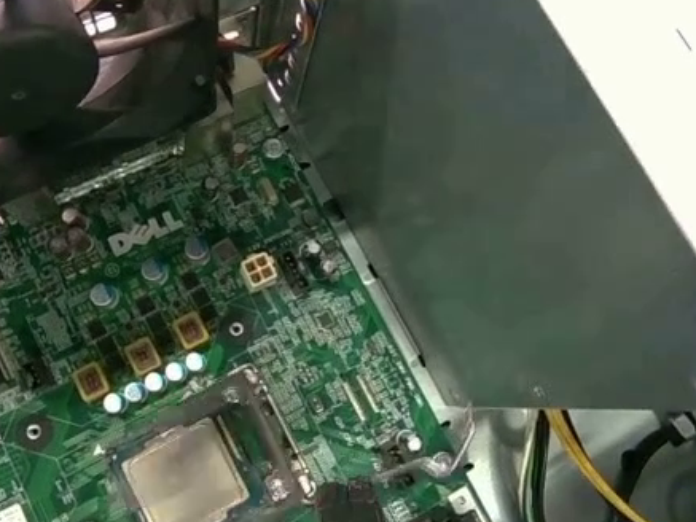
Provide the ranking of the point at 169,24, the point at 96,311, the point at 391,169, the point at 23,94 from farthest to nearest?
the point at 96,311, the point at 391,169, the point at 169,24, the point at 23,94

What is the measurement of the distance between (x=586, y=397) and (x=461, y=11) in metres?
0.092

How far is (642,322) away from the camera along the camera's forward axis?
0.122 metres

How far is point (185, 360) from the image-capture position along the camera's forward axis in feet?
0.716

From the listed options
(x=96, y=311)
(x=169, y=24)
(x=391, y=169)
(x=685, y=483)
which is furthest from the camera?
(x=685, y=483)

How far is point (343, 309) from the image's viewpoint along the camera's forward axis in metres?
0.235

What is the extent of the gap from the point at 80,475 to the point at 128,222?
0.089 meters

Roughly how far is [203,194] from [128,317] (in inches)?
2.07

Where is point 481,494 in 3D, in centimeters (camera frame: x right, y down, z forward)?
(5.0, 8.8, 24.0)

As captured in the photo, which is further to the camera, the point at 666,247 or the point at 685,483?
the point at 685,483

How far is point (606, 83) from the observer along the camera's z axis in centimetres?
10.7

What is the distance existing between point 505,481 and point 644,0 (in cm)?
18.2

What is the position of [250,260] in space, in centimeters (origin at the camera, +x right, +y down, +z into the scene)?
(-3.4, 0.0, 22.0)

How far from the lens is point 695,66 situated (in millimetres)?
111

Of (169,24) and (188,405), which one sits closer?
(169,24)

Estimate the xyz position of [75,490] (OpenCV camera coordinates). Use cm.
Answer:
(-9.0, 7.6, 20.2)

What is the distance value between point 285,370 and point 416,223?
0.241 ft

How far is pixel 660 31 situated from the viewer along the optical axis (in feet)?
0.366

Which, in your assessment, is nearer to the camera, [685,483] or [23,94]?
[23,94]

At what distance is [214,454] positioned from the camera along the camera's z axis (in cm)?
20.8

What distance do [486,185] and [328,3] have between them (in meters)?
0.074

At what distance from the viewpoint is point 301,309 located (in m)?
0.232

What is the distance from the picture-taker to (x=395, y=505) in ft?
0.731
